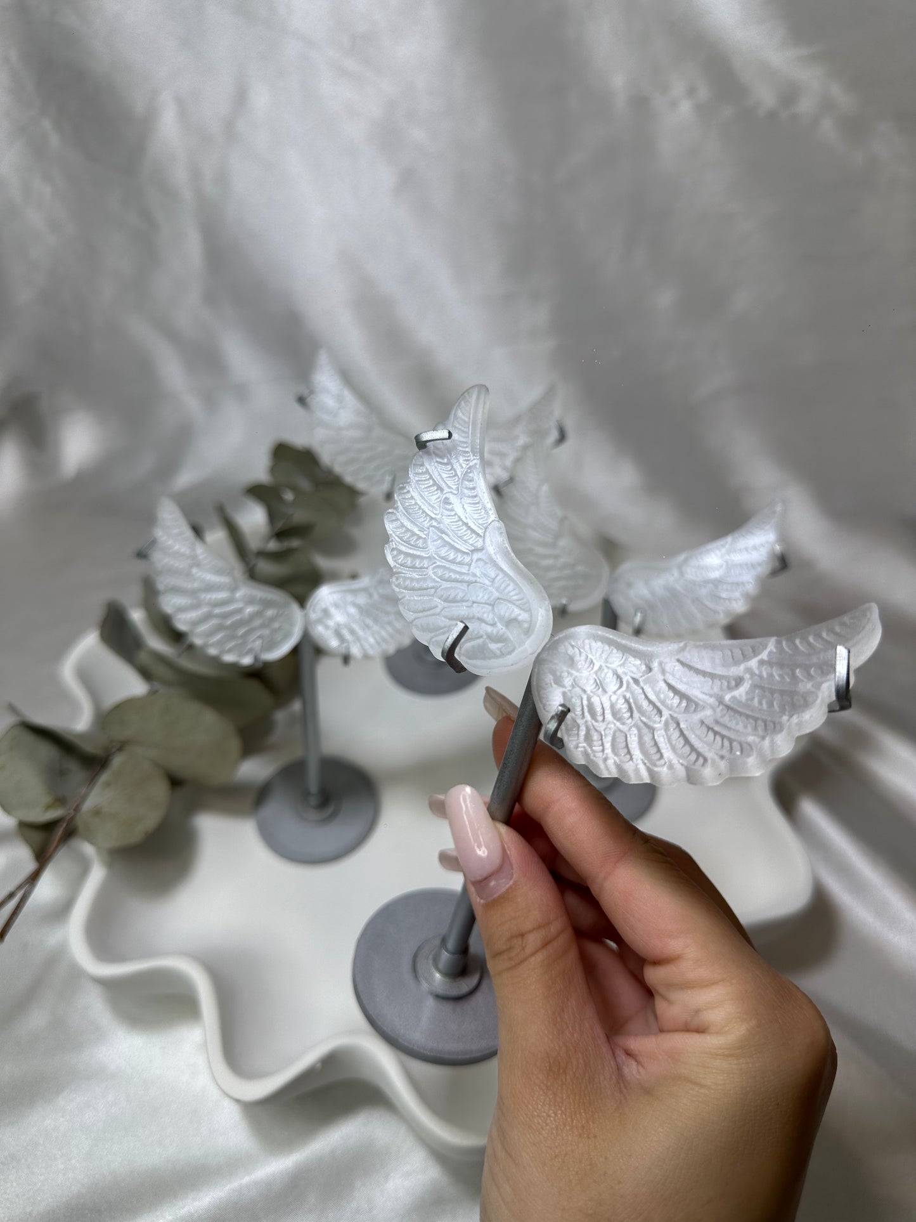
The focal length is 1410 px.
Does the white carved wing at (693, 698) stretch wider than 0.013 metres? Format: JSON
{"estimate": true}
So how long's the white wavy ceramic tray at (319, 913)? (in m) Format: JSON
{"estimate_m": 0.240}
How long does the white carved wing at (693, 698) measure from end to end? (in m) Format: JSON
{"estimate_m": 0.074}
